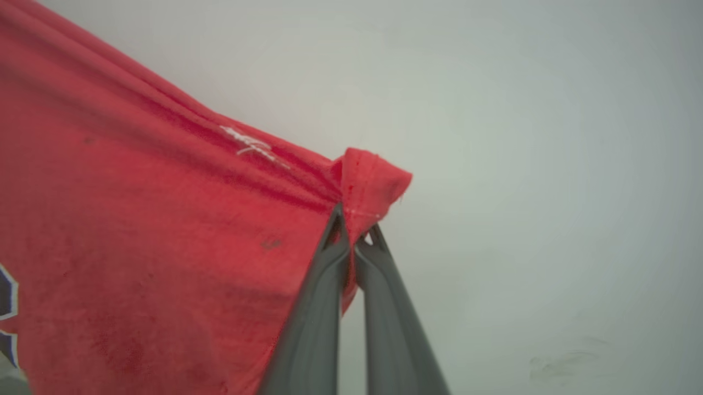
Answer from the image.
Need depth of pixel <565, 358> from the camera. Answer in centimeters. 32.7 cm.
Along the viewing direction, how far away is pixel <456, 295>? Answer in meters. 0.304 m.
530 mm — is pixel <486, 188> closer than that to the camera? Yes.
